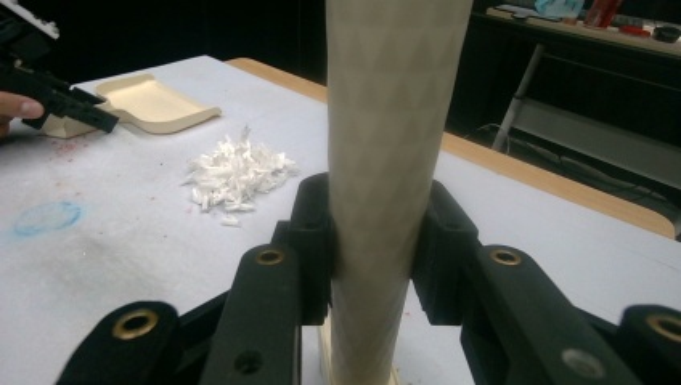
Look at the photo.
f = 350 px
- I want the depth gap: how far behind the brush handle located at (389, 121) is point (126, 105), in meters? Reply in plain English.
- From the viewpoint, point (126, 105) is farther than the brush handle located at (389, 121) by approximately 0.432 metres.
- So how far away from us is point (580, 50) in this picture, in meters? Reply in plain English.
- From where the picture was taken, point (580, 50) is about 0.929 metres away.
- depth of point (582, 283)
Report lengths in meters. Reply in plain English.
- The distance between the camera and point (582, 283) comes out to 0.313 metres.
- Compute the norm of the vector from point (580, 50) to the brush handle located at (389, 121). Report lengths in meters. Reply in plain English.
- Between point (580, 50) and the brush handle located at (389, 121), the distance is 1.134 metres.
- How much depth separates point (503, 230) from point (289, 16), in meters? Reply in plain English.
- The additional distance from the camera to point (289, 16), beyond point (503, 230), is 1.174 metres.
